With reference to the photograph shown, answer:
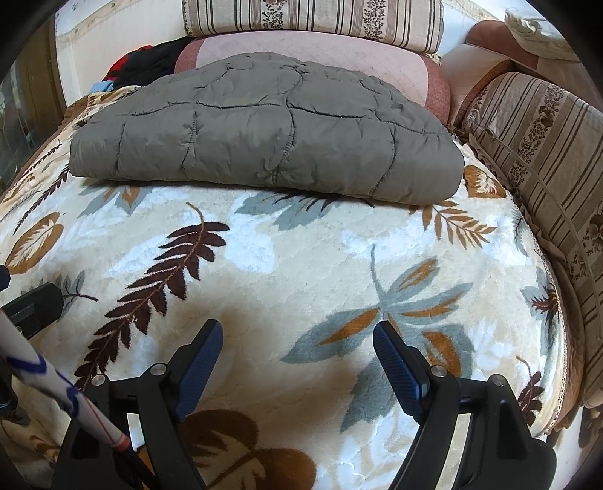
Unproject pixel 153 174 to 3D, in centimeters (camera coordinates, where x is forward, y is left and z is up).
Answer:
(20.8, 16.0, 9.5)

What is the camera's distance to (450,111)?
466 millimetres

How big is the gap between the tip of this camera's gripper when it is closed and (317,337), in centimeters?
3.1

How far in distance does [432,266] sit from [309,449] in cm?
18.6

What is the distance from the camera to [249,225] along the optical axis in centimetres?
21.0

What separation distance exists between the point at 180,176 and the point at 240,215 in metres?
0.084

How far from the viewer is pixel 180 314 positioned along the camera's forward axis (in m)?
0.149

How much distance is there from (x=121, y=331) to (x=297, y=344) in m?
0.134

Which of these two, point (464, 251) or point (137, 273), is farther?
point (464, 251)

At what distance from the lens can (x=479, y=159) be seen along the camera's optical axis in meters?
0.373

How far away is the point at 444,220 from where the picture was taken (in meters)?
0.239

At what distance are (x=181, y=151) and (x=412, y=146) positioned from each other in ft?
0.748

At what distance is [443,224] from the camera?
23.4 centimetres

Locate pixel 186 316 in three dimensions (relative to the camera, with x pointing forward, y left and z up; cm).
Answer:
(14.9, 8.0, -4.1)

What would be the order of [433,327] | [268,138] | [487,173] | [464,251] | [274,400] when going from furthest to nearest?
[487,173]
[464,251]
[268,138]
[433,327]
[274,400]

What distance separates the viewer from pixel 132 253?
6.94 inches

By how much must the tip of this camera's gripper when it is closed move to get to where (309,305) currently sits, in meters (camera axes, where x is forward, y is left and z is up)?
(0.037, -0.007, 0.004)

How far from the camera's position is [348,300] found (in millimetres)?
172

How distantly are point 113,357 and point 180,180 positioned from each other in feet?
0.636

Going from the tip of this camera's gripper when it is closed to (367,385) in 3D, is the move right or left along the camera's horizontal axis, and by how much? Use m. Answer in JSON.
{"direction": "right", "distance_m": 0.045}

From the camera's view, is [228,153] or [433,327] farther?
[228,153]

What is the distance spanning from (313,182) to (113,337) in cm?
22.3

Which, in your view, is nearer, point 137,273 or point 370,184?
point 137,273

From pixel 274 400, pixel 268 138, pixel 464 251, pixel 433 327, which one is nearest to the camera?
pixel 274 400

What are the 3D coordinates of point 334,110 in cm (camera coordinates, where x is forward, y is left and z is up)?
(18.8, -3.6, 14.4)

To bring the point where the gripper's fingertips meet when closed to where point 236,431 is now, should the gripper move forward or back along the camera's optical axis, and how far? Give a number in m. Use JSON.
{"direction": "back", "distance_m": 0.020}

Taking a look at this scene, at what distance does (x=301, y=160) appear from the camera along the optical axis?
0.195 m
